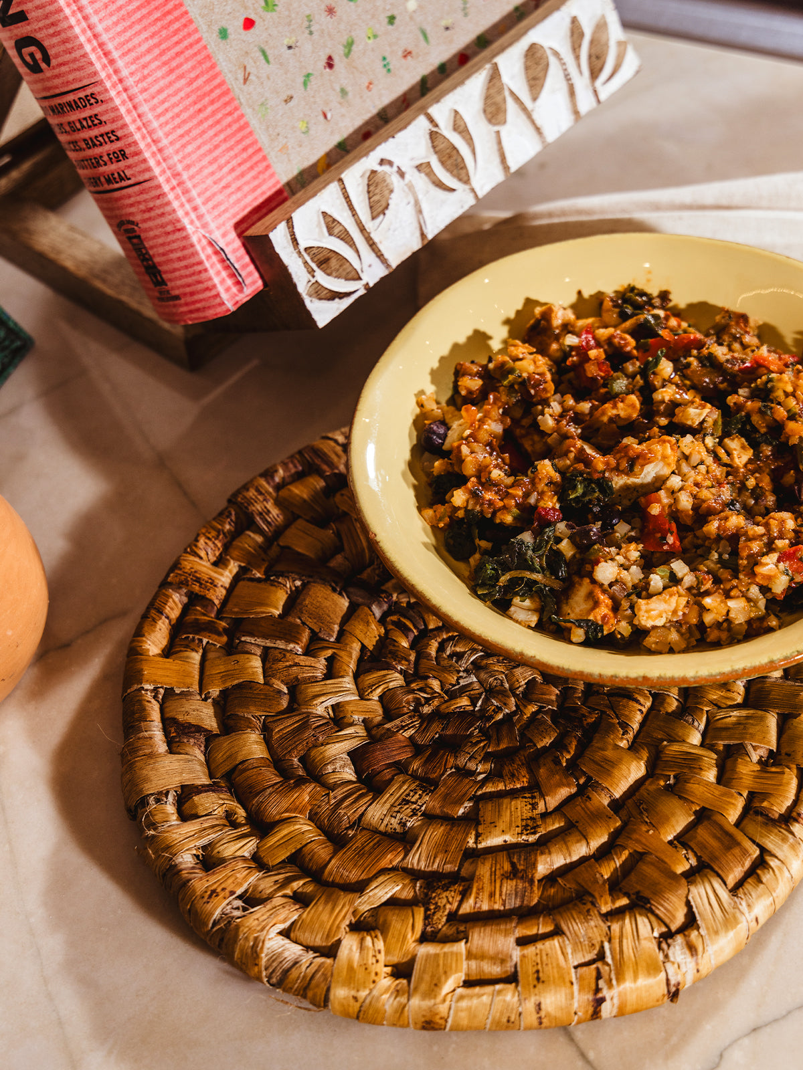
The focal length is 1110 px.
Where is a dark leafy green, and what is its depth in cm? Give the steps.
Pixel: (522, 568)
Edge pixels: (474, 588), (561, 554)
Span in the image = √((561 - 474)² + (588 - 554)²) = 93 px
Physical span ≈ 4.0 cm
Depth = focal length · physical span / span in the image = 1110 · 4.0 / 93 = 47.7 cm
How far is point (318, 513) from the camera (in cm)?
56.0
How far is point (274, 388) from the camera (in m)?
0.671
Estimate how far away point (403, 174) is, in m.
0.568
